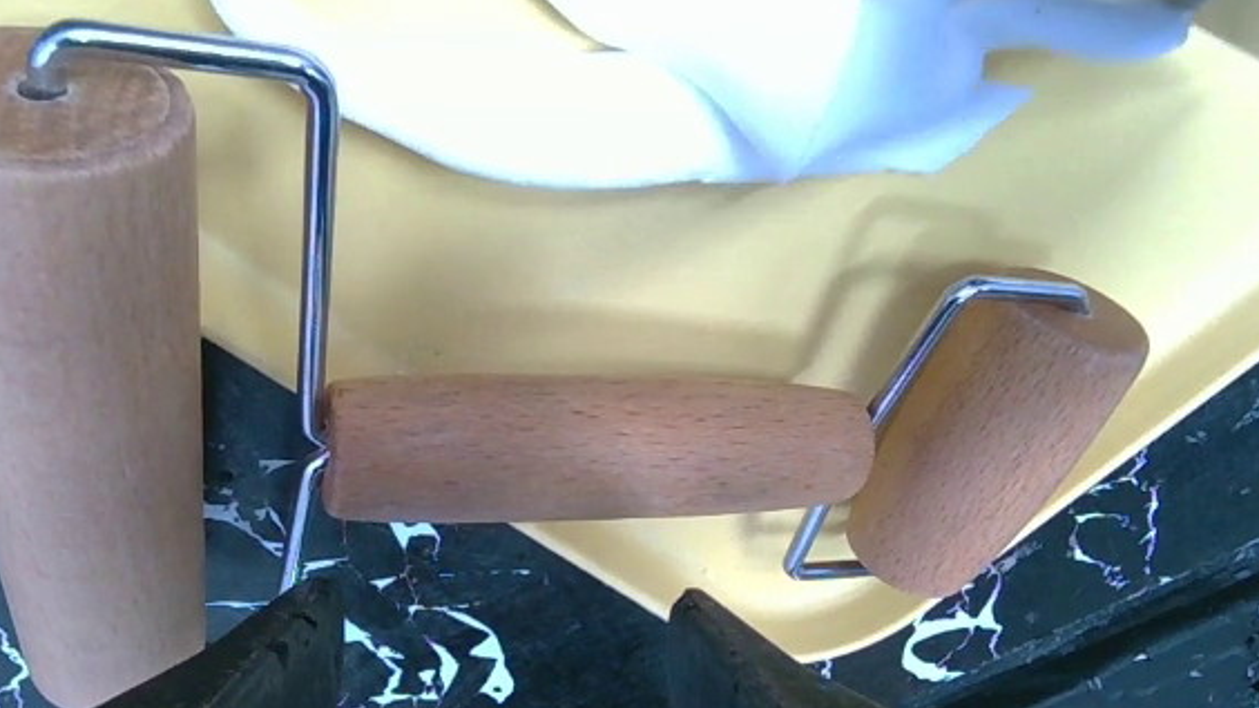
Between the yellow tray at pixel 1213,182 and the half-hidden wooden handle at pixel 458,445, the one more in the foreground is the half-hidden wooden handle.
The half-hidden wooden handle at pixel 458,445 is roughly 2.2 centimeters across.
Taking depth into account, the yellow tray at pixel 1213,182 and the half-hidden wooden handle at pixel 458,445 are 14.5 centimeters apart.
